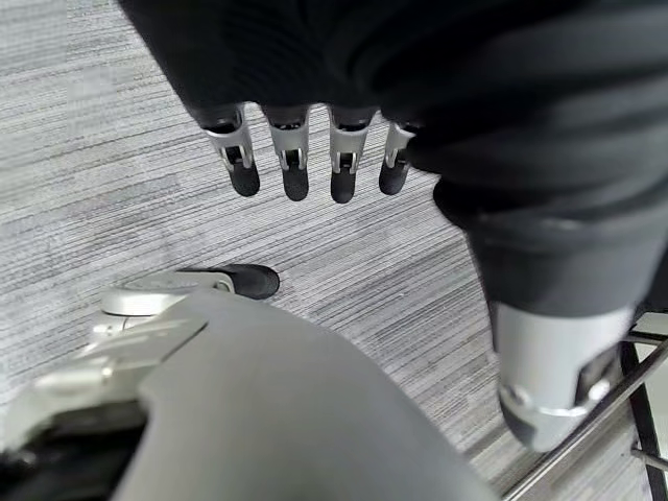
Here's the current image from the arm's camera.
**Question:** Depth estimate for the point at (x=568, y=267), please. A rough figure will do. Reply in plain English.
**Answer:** Roughly 5 cm from the viewpoint.

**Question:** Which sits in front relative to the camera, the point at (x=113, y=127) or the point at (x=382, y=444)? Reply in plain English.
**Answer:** Closer: the point at (x=382, y=444)

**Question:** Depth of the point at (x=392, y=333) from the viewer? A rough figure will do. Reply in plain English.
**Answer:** Close to 71 cm.

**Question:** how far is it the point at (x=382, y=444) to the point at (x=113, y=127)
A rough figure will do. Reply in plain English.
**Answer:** I get 64 cm.

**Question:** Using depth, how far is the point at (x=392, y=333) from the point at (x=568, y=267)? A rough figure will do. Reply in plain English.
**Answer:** Just about 68 cm.

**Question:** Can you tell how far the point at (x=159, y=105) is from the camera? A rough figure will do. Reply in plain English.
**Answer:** Looks like 55 cm.

